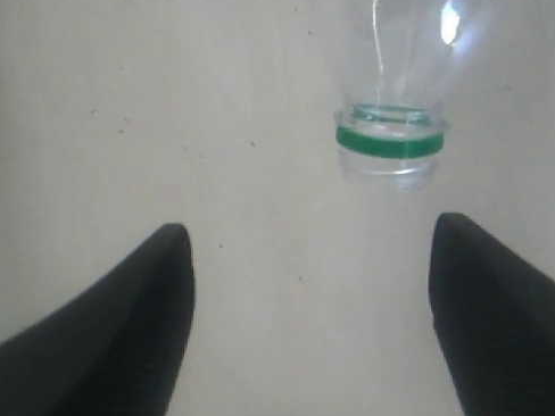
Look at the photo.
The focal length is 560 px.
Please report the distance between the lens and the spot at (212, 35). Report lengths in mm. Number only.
218
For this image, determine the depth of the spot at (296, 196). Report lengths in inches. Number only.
8.8
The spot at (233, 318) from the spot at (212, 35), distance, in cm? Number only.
12.6
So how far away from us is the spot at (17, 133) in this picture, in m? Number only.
0.291
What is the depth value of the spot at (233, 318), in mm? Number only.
261
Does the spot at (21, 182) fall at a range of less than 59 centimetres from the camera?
Yes
